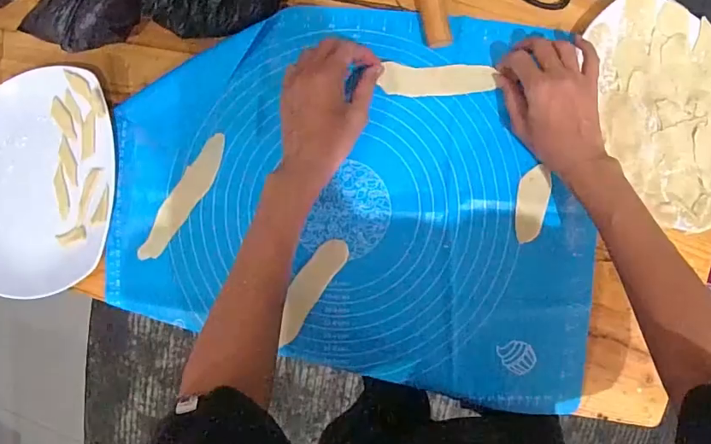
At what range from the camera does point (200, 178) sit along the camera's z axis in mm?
491

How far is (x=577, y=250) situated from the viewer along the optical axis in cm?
48.4

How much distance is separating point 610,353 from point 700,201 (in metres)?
0.19

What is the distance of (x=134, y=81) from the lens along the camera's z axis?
1.594ft

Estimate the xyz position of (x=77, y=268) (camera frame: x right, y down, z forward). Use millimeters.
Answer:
(-286, 36, 479)

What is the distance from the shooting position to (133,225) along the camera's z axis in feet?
1.61

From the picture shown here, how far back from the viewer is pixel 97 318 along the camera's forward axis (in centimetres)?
131.3

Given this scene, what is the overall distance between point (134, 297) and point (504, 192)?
378mm

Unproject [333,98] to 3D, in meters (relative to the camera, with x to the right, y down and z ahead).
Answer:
(-0.021, -0.103, 0.434)

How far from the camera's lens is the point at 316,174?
0.43m

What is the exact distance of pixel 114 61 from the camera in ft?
1.58

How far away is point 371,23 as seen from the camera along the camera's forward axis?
485 millimetres

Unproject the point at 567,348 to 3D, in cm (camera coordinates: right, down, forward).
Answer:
(21.1, 12.7, 48.6)

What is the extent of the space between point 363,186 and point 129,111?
0.824ft

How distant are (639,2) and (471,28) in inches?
7.13

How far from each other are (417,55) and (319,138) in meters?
0.13

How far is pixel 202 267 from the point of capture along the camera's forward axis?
0.49 metres
